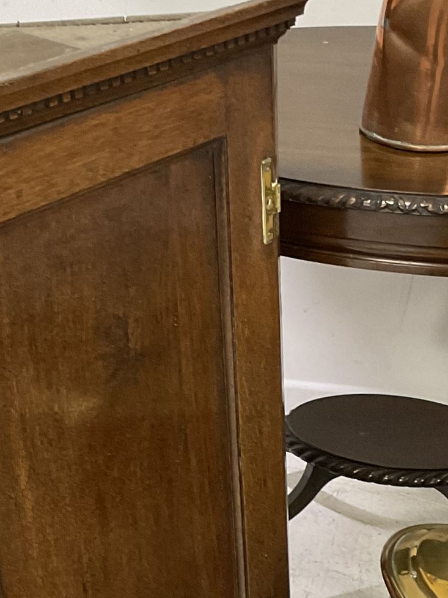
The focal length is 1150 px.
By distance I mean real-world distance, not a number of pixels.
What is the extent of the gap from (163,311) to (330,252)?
1.14 ft

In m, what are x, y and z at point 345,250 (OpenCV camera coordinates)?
(0.15, -0.06, 1.46)

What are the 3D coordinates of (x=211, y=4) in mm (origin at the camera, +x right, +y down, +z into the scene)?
(-27, -550, 2269)

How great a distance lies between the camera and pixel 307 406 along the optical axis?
2041 mm

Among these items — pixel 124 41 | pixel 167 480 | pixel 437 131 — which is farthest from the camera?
pixel 437 131

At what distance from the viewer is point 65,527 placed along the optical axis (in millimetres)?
1169

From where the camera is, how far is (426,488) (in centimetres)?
203

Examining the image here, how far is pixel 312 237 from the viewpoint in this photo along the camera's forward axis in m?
1.46

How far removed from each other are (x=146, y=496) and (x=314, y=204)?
16.5 inches

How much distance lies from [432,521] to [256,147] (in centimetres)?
128

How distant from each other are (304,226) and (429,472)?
0.54 metres

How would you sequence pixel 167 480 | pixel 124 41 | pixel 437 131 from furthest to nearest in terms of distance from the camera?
pixel 437 131, pixel 167 480, pixel 124 41

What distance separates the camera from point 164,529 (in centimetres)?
128

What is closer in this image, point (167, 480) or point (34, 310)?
point (34, 310)

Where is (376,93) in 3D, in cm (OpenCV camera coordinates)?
(19, -26, 153)

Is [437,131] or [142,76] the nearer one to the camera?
[142,76]

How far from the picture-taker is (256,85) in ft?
3.92

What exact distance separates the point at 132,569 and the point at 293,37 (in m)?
1.10

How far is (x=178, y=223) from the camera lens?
117 centimetres

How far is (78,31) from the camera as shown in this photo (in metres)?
1.20

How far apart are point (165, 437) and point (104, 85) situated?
391 mm

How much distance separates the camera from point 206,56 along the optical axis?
113 cm
